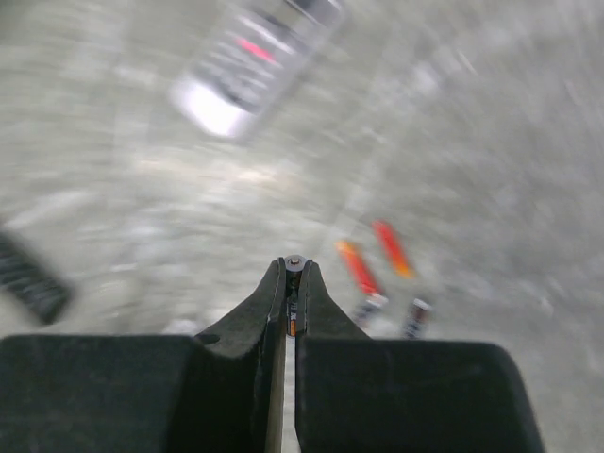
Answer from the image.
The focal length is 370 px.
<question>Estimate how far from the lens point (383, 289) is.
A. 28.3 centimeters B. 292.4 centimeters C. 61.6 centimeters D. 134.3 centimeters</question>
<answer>A. 28.3 centimeters</answer>
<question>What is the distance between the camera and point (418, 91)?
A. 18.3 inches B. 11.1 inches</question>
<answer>B. 11.1 inches</answer>
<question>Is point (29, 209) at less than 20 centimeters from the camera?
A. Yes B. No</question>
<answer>B. No</answer>
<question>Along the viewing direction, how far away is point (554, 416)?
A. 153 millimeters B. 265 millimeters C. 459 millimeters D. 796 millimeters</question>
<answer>B. 265 millimeters</answer>
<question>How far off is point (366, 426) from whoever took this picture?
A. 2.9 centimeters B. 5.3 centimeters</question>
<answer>A. 2.9 centimeters</answer>
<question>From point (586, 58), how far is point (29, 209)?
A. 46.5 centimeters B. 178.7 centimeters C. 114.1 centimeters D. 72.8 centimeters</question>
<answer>A. 46.5 centimeters</answer>
